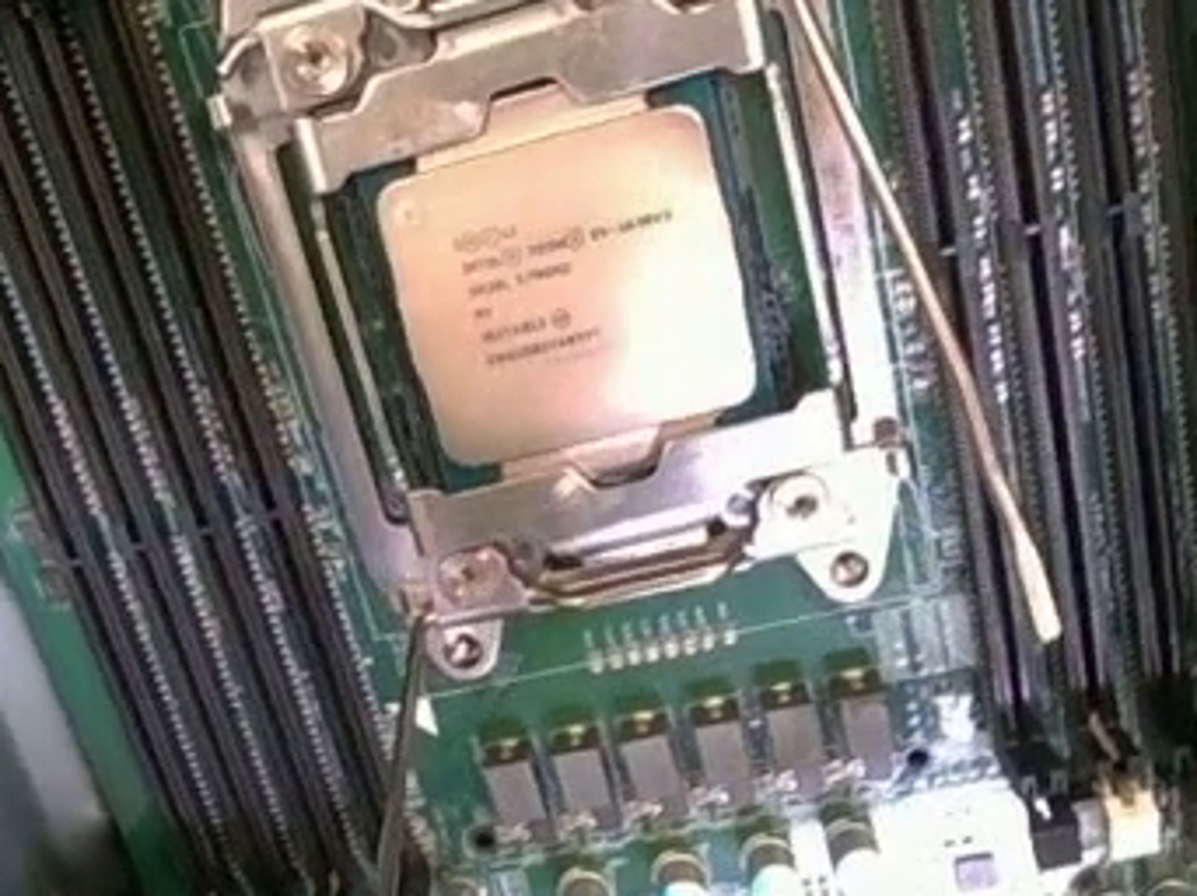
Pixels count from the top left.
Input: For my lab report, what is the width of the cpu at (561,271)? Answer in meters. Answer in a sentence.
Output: The real-world width of the cpu at (561,271) is close to 0.04 m.
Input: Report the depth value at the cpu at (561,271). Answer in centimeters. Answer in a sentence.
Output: Measured from the camera, the cpu at (561,271) is 17 cm away.
